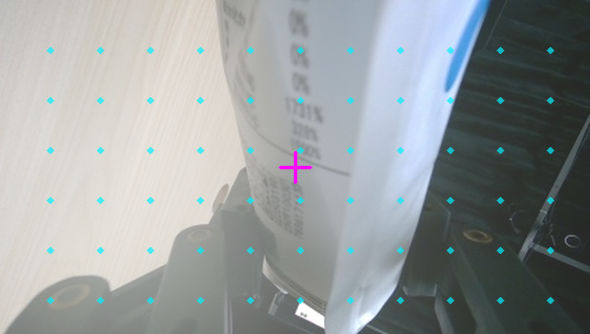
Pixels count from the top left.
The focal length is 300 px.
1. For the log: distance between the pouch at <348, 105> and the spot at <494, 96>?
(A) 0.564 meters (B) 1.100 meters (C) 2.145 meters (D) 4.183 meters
C
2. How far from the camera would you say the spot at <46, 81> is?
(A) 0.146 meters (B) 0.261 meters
A
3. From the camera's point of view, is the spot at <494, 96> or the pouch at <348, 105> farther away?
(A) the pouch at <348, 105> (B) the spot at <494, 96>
B
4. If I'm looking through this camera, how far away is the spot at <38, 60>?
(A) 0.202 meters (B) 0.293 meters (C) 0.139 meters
C
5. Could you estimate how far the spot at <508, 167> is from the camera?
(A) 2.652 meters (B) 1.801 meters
B
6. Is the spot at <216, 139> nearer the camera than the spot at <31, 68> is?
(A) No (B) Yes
A
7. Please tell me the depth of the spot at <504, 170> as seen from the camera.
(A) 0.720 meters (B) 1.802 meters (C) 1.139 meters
B
